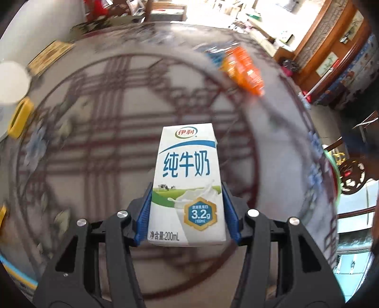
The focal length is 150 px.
(1) For my depth test, please say which of the orange snack wrapper located at (243, 71) and the point at (129, 177) is the farther object.
Solution: orange snack wrapper located at (243, 71)
(2) Say the depth of the point at (194, 89). In mm, please. No need to be exact. Leave out the unit.
Solution: 228
(3) How far from the camera would you say the point at (297, 185) is, in mm? No need to be exact. Leave out the unit.
Solution: 189
(4) Farther one, the point at (183, 177) or the patterned table located at (94, 142)?
Solution: patterned table located at (94, 142)
(5) the depth at the point at (162, 262), in mm? No need to be exact. Leave out the unit.
Solution: 127
(6) Where along the depth axis is the point at (90, 96), counting from the camera, in mm? No need to be exact. Leave out the unit.
Solution: 196
